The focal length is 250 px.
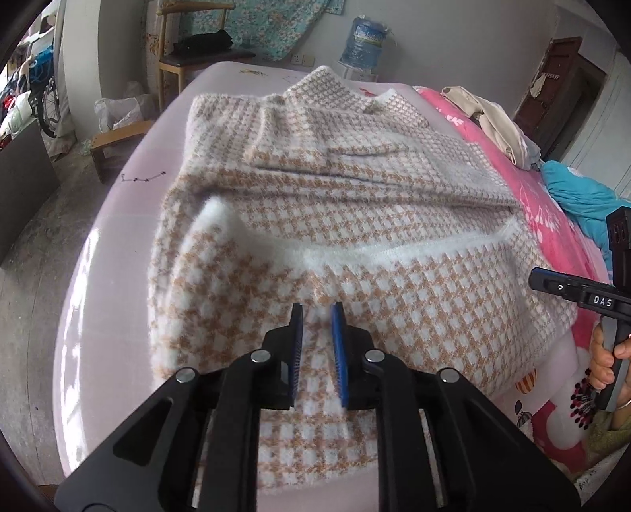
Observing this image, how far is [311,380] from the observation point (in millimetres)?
116

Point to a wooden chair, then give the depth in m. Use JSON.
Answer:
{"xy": [196, 57], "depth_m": 0.718}

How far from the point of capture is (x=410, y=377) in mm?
65

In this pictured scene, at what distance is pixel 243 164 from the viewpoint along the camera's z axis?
0.186 metres

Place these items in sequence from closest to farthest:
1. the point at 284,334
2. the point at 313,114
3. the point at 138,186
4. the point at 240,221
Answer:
the point at 284,334, the point at 240,221, the point at 138,186, the point at 313,114

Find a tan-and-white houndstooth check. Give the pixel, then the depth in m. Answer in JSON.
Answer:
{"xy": [355, 204], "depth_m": 0.200}

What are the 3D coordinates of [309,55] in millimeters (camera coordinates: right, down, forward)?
(-50, -1454, 1325)

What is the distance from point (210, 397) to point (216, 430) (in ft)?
0.066

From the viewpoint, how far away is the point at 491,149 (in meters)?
0.419

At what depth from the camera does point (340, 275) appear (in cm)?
14.9

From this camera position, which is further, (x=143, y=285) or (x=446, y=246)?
(x=446, y=246)

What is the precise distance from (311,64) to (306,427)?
1.979 meters

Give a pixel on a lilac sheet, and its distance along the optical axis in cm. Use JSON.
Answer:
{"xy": [117, 243], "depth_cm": 14.7}

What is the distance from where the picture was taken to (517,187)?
0.360 m

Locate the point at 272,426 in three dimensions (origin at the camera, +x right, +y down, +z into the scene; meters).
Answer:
(-0.022, 0.086, 0.100)

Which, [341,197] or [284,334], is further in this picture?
[341,197]

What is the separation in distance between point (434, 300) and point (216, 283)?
13.3cm

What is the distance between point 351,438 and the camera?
3.85 inches

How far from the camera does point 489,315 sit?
0.138 m

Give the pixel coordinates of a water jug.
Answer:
[365, 37]

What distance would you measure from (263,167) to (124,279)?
0.143 meters
